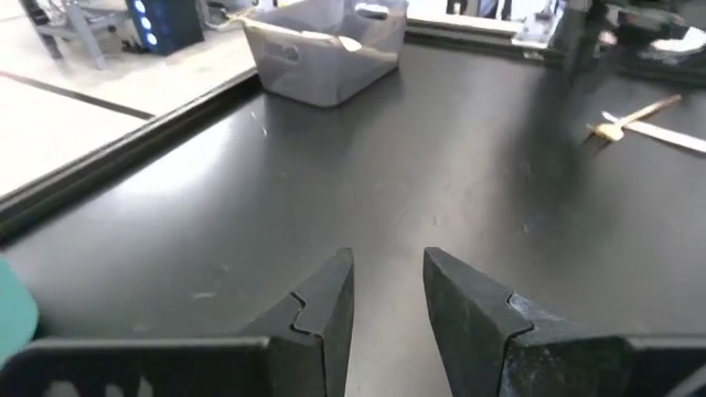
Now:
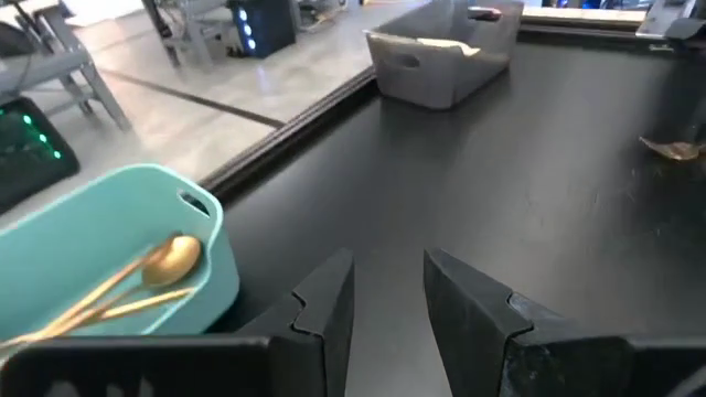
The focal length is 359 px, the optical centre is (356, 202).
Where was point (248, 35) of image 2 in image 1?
[147, 29]
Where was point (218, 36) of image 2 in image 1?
[112, 28]
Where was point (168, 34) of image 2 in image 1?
[44, 20]
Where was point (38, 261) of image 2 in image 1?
out of view
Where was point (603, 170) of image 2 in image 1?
[480, 169]
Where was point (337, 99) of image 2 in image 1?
[211, 93]
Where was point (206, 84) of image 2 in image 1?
[95, 80]
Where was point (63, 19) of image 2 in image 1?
out of view
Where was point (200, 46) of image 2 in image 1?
[86, 37]
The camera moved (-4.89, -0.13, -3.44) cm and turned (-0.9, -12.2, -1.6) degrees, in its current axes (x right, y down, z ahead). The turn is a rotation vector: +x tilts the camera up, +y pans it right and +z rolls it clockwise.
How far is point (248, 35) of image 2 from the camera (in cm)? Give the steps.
In image 1: (147, 29)
Lens distortion: small
Corrected for the turn = (147, 29) rotated by (0.9, 12.2, 1.6) degrees = (243, 34)
Shift in x = 243 - 248 = -5 px, too small to triangulate
Depth ≈ 311.1 cm
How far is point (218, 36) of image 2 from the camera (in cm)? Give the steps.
In image 1: (112, 28)
Lens distortion: small
Corrected for the turn = (112, 28) rotated by (0.9, 12.2, 1.6) degrees = (214, 35)
Shift in x = 214 - 218 = -4 px, too small to triangulate
Depth ≈ 357.6 cm
